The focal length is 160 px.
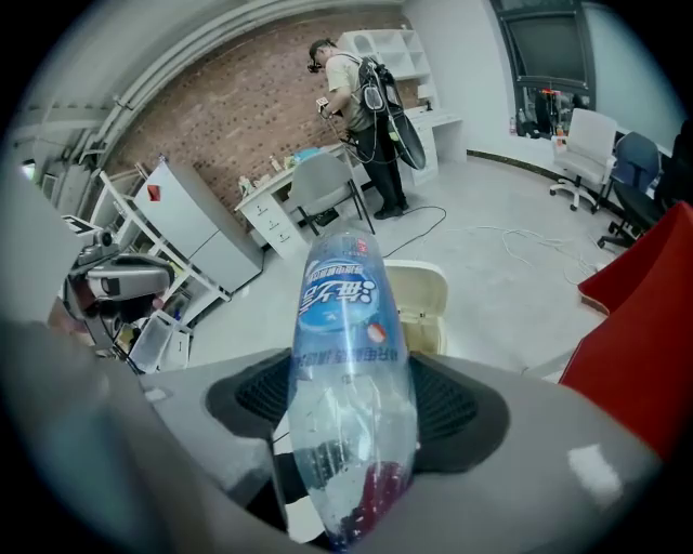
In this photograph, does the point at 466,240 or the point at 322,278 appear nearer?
the point at 322,278

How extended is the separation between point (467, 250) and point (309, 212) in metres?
1.169

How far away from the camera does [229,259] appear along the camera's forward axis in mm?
1493

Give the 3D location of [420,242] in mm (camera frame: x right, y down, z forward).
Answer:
(516, -234, 1131)

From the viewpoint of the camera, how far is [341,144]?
126.4 centimetres

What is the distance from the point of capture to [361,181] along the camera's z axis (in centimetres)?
201.1

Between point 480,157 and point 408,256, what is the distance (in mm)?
2163

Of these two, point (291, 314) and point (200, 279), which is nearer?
point (291, 314)

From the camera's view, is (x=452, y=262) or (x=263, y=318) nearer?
(x=452, y=262)

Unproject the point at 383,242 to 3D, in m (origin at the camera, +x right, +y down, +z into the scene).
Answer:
(0.271, -0.258, 1.289)

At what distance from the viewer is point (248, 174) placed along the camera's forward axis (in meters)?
1.550

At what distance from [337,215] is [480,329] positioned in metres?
1.777

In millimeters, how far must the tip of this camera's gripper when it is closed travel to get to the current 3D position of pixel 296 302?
1238

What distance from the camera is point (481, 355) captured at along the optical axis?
0.572 m

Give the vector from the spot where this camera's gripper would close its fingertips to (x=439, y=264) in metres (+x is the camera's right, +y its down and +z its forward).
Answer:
(0.568, -0.118, 0.850)

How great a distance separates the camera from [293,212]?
194.5 cm

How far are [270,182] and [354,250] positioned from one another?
174.5 centimetres

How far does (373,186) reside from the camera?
6.812ft

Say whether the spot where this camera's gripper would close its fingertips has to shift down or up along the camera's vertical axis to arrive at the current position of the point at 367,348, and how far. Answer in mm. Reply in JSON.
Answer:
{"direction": "up", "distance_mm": 22}

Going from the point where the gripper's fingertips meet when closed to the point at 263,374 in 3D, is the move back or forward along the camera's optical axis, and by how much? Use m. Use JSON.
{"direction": "back", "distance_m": 0.042}

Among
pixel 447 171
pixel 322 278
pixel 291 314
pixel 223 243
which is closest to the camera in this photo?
pixel 322 278

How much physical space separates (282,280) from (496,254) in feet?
5.718

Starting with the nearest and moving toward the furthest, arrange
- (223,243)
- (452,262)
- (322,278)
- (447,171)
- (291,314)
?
(322,278), (452,262), (291,314), (223,243), (447,171)

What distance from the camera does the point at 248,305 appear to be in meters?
1.505

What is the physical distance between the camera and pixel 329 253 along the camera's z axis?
4.09 inches

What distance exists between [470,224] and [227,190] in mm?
2516

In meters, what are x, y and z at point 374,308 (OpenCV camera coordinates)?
(0.012, 0.017, 0.078)
